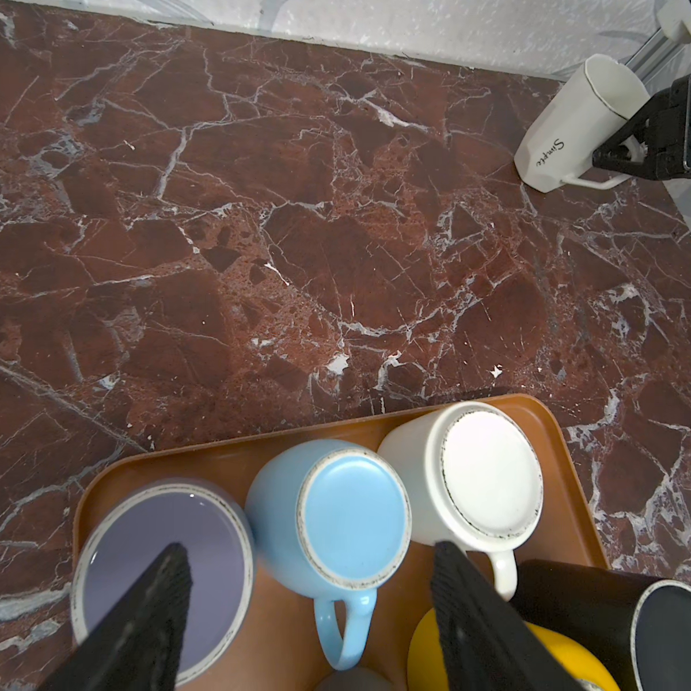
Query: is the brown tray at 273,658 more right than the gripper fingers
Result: no
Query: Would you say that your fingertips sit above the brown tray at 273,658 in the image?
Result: Yes.
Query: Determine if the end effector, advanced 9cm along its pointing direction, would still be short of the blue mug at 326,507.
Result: no
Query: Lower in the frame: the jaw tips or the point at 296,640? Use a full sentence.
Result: The point at 296,640 is lower in the frame.
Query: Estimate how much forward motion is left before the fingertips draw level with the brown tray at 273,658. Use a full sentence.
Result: Along where the gripper points, the separation between its tips and the brown tray at 273,658 is 7.2cm.
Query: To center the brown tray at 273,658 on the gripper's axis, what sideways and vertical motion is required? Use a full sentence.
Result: The sideways and vertical offset from the gripper's axis to the brown tray at 273,658 is 2.2cm left and 18.3cm down.
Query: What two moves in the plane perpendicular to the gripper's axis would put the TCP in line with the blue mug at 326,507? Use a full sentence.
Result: In the gripper's frame, pointing the fingers straight at the blue mug at 326,507 calls for a shift of 0.9cm right and 5.5cm down.
